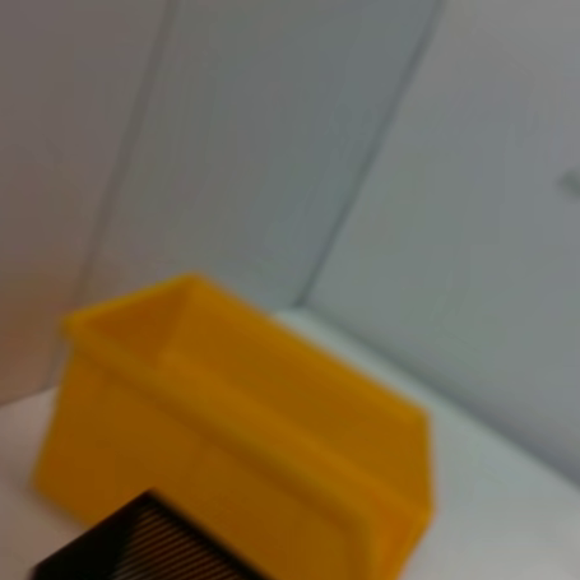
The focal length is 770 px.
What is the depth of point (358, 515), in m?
0.366
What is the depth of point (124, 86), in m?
0.439
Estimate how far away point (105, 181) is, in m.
0.469
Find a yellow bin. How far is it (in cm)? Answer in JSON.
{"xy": [193, 400], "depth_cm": 38.7}
